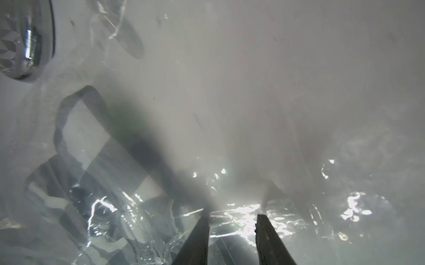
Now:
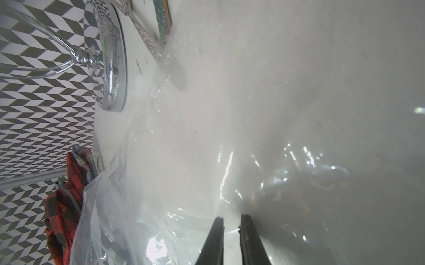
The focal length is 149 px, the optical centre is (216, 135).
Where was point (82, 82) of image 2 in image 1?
out of view
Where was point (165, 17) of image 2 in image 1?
out of view
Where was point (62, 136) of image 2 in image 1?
out of view
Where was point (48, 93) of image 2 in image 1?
out of view
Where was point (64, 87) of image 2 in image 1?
out of view
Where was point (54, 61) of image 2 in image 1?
out of view
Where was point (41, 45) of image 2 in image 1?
out of view
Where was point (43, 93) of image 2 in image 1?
out of view
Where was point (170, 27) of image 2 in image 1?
out of view
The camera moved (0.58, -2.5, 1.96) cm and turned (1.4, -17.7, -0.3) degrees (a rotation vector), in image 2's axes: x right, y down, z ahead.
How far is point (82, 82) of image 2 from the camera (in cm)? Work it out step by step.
In image 1: out of view, so can't triangulate
Depth: about 37.4 cm
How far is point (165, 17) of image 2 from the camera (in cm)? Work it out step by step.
In image 1: out of view, so can't triangulate
Depth: about 12.5 cm
